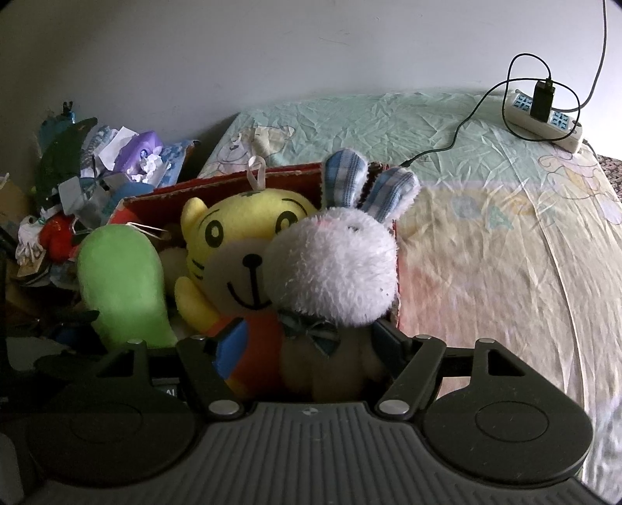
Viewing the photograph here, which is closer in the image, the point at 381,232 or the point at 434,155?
the point at 381,232

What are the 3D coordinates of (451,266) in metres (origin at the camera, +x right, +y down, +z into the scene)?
(0.154, 0.015, 0.295)

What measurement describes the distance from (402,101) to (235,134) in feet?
1.142

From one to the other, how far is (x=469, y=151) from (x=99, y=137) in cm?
81.9

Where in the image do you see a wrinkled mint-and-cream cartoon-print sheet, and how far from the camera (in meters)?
[486,241], 0.300 meters

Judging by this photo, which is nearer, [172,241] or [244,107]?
[172,241]

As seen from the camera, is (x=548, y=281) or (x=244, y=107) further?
(x=244, y=107)

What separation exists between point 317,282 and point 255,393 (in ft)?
0.399

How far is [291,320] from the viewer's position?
0.163 meters

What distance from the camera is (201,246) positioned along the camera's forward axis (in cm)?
19.9

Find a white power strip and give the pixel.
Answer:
[546, 121]

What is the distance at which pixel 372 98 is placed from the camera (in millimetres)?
532

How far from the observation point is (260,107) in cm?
60.9

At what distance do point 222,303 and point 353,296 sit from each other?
0.102 meters

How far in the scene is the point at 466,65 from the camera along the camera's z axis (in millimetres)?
440

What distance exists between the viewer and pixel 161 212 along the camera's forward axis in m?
0.288

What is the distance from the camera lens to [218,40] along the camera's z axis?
0.475m

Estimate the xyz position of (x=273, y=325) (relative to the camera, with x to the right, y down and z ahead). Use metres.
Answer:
(-0.027, 0.050, 0.196)

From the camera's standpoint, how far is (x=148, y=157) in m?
0.557
